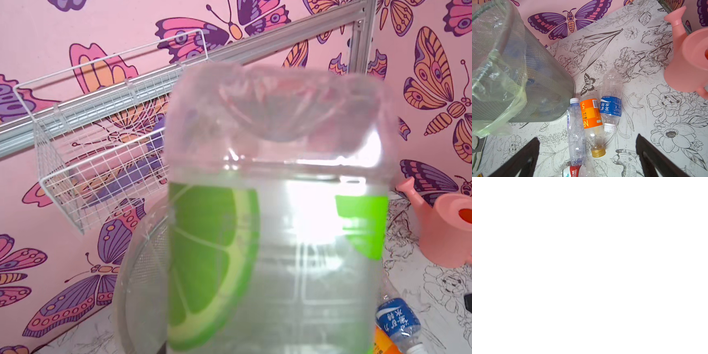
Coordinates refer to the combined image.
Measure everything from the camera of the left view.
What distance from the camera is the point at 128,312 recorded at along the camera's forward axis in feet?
0.999

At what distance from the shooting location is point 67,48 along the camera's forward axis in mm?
407

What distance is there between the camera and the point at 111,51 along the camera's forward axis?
0.434m

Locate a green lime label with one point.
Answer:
(275, 241)

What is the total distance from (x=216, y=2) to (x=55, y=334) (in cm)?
69.4

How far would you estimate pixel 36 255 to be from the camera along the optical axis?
517mm

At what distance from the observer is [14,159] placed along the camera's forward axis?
0.434 meters

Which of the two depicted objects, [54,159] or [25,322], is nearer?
[54,159]

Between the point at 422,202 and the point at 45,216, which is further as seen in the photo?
the point at 422,202

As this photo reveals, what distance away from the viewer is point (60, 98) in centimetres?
42.9

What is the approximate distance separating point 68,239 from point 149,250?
0.259 meters

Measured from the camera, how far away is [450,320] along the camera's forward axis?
466mm

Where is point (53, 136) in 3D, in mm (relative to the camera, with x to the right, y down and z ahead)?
(-252, -53, 412)

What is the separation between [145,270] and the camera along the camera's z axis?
35.6 centimetres

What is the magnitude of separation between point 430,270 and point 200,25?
643 millimetres

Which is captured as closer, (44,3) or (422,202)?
(44,3)

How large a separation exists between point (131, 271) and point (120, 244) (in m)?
0.288

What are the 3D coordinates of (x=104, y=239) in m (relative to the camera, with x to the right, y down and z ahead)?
(-0.258, 0.118, 0.572)
